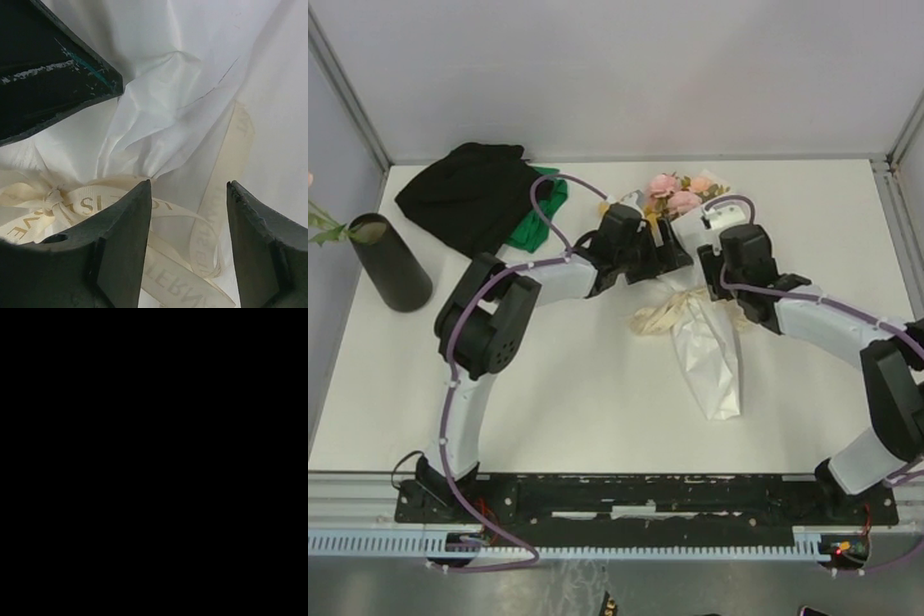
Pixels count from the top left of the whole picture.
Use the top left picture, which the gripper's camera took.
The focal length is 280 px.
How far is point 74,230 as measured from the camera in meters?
0.086

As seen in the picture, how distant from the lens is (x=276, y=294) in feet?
0.198

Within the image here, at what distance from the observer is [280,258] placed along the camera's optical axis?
58mm

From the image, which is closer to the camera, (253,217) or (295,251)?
(295,251)

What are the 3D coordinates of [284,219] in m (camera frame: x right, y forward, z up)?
(0.042, 0.085, -0.021)

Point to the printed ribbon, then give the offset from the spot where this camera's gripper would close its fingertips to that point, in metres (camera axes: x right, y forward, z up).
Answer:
(36,205), offset (-0.086, 0.024, -0.013)

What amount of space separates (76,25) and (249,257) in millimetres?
179

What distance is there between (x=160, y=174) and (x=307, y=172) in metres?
0.129

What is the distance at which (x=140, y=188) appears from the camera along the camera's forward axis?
0.128 metres

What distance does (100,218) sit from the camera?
9.6cm

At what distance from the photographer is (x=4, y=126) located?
0.393 ft

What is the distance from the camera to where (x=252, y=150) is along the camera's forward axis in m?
0.222

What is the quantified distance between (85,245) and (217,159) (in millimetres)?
171

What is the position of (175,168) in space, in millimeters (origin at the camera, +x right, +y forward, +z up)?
(17, 211, -11)

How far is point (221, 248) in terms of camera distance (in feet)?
0.726

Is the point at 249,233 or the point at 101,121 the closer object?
the point at 249,233

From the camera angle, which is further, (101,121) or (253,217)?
(101,121)

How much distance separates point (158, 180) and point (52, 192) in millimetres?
76
